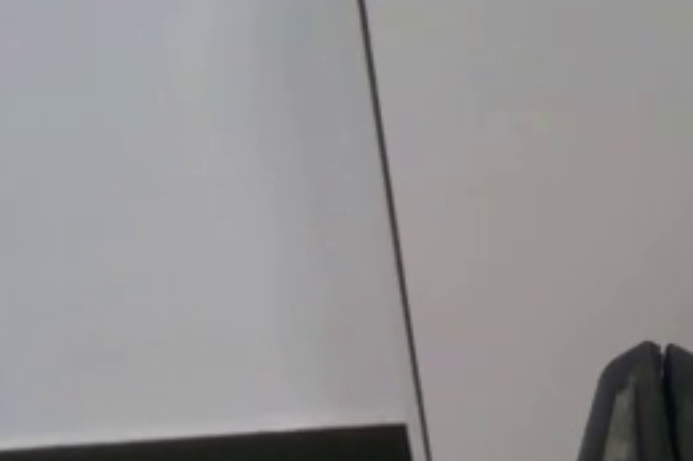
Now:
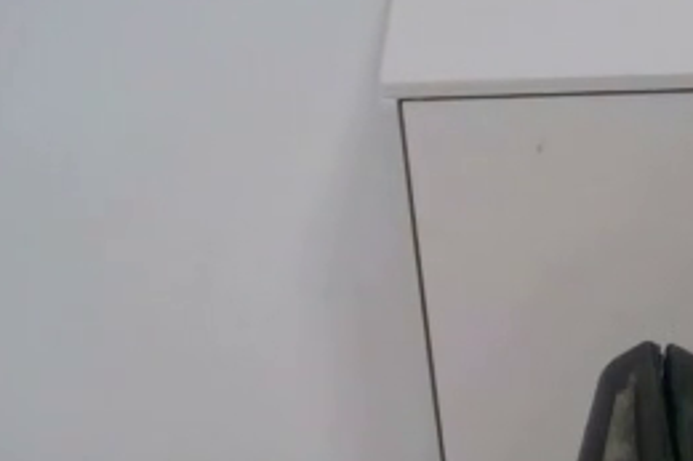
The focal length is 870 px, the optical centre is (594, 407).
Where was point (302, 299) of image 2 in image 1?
[232, 112]
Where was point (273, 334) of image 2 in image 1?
[198, 162]
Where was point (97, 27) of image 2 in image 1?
out of view
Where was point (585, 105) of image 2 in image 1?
out of view
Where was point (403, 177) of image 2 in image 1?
out of view
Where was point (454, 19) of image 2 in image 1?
out of view
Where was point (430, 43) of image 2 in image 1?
out of view
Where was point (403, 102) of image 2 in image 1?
out of view
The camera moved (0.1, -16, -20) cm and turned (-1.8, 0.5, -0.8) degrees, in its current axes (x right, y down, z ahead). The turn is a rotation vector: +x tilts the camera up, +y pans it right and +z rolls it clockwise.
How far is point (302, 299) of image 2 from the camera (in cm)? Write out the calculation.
Match in image 1: (232, 112)
Lens distortion: small
Without the rotation = (232, 112) rotated by (1.8, -0.5, 0.8) degrees = (223, 75)
Disparity in y = 75 - 299 = -224 px
Pixels from centre = 75 - 407 = -332 px
Depth = (focal length · move down - pixels from centre · move ahead) / disparity = (870 · (-16) - (-332) · (-20)) / (-224) = (-13920 - 6640) / (-224) = -20560 / (-224) = 91.8 cm
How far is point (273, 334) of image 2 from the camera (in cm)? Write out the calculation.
Match in image 1: (198, 162)
Lens distortion: small
Without the rotation = (198, 162) rotated by (1.8, -0.5, 0.8) degrees = (189, 126)
Disparity in y = 126 - 334 = -208 px
Pixels from centre = 126 - 407 = -281 px
Depth = (focal length · move down - pixels from centre · move ahead) / disparity = (870 · (-16) - (-281) · (-20)) / (-208) = (-13920 - 5620) / (-208) = -19540 / (-208) = 93.9 cm
